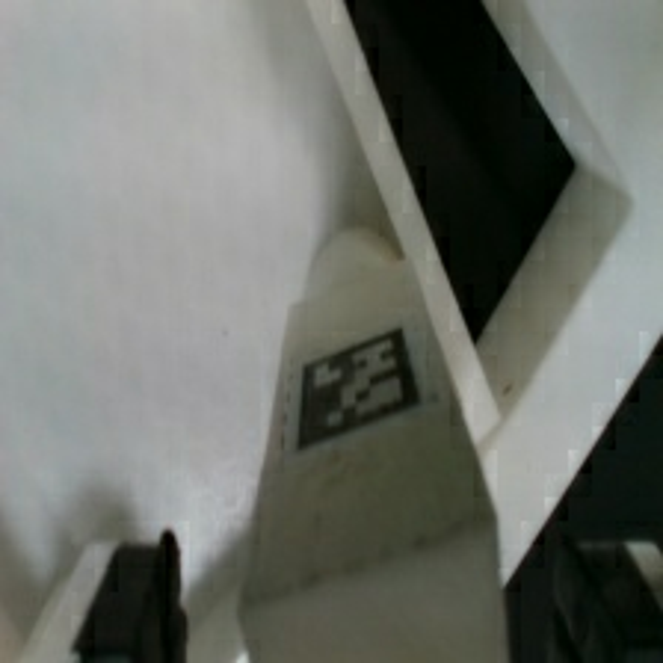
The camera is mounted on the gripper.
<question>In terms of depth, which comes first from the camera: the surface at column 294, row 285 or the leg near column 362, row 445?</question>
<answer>The leg near column 362, row 445</answer>
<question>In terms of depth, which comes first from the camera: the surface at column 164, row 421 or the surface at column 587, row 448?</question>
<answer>The surface at column 587, row 448</answer>
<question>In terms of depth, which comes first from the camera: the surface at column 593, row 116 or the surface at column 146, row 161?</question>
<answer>The surface at column 593, row 116</answer>
